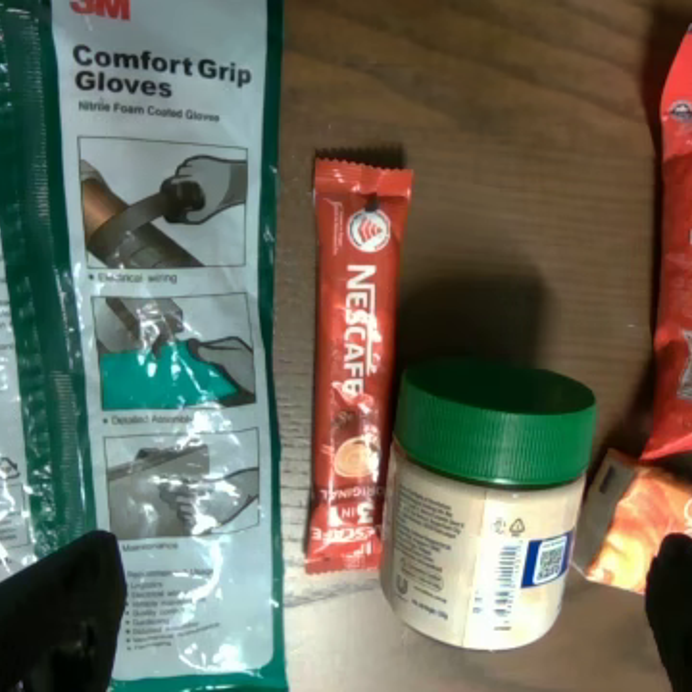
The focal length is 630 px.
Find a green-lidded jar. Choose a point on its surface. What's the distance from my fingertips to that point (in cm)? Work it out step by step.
Where the fingertips would meet: at (375, 567), depth ≈ 9.5 cm
Green-lidded jar: at (494, 429), depth ≈ 18.3 cm
Forward = object depth − fingertip depth = 18.3 − 9.5 = 8.8 cm
Right of the fingertips ≈ 3.4 cm
Down from the fingertips ≈ -0.9 cm
Straight-line distance = √(forward² + right² + down²) = √(8.8² + 3.4² + (-0.9)²) = 9.5 cm
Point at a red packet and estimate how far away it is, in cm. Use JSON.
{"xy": [362, 193], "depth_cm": 21.0}
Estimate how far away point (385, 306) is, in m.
0.219
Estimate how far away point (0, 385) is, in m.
0.195
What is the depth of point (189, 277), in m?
0.199
